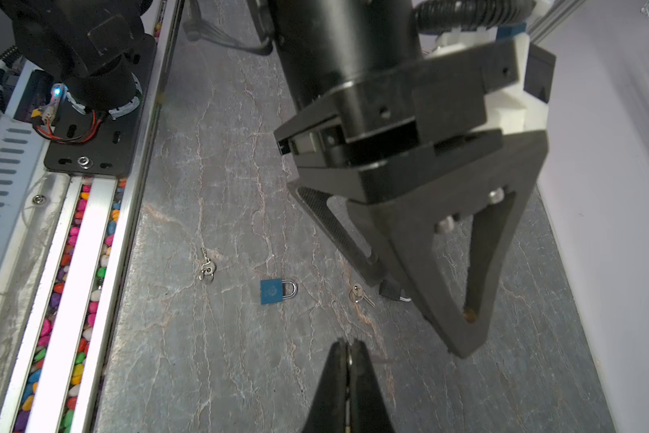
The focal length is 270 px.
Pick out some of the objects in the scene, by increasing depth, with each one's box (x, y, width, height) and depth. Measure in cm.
- small metal key: [198, 248, 18, 34], 30.9 cm
- blue padlock: [260, 279, 38, 25], 31.6 cm

